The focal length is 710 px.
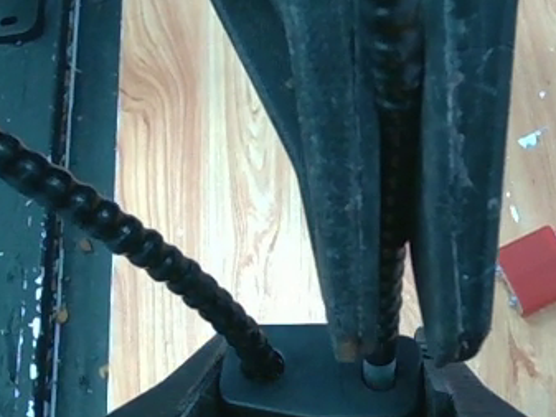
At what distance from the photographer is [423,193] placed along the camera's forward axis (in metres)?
0.077

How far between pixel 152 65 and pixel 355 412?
0.354 metres

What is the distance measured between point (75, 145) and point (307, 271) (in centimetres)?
16.3

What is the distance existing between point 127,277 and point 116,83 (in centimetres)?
12.6

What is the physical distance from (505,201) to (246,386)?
0.267 m

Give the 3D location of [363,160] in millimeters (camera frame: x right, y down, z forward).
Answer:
(9, -5, 76)

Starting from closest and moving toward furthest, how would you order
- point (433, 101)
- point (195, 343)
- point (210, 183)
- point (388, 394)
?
point (433, 101)
point (388, 394)
point (195, 343)
point (210, 183)

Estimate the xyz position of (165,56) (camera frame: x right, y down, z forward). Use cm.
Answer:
(-6.4, -8.8, 43.4)

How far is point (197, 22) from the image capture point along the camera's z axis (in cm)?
43.9

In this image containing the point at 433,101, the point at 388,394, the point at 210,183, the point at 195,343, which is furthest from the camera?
the point at 210,183

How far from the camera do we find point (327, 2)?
7.1 centimetres

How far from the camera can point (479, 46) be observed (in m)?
0.070

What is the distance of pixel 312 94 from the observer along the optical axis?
74mm

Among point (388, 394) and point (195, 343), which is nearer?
point (388, 394)

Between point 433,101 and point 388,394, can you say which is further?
point 388,394

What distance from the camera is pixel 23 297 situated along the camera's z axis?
0.393 meters

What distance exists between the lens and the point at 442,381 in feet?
0.352

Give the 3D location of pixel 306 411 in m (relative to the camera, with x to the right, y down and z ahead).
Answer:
(0.005, 0.032, 0.111)

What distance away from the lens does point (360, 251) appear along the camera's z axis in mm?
80

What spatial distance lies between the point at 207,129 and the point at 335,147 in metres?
0.337

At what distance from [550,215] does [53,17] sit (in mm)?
321

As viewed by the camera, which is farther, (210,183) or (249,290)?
(210,183)

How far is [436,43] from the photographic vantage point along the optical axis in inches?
2.77
